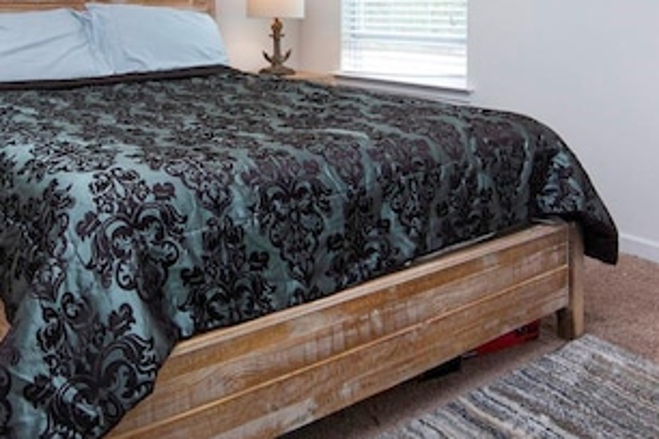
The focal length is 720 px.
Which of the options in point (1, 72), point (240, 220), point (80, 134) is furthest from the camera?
point (1, 72)

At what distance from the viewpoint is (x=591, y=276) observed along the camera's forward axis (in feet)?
9.05

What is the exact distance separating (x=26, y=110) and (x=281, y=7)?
1860 mm

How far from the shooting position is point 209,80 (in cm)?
286

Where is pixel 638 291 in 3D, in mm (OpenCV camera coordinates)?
(1041, 233, 2647)

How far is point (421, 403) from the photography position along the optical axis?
186 cm

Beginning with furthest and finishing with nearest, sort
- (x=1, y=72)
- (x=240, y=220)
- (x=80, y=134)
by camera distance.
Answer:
(x=1, y=72) > (x=80, y=134) > (x=240, y=220)

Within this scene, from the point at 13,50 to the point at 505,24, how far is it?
2.11m

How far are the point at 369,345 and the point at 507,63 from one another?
204cm

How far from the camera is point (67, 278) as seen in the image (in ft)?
3.82

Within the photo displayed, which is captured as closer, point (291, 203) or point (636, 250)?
point (291, 203)

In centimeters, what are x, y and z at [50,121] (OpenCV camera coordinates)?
(-76, -27, 187)

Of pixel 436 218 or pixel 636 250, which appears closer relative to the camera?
pixel 436 218

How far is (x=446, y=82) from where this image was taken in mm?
3537

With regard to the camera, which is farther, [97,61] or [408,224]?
[97,61]

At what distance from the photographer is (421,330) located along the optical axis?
1751 millimetres

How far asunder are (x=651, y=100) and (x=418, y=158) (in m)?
1.52

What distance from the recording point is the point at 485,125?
199cm

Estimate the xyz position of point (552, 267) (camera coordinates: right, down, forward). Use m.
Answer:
(0.61, 0.13, 2.11)

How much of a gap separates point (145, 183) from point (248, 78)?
5.67 ft

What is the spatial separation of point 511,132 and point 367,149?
1.77 ft

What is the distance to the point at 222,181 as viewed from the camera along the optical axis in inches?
55.0

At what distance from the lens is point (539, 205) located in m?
2.10
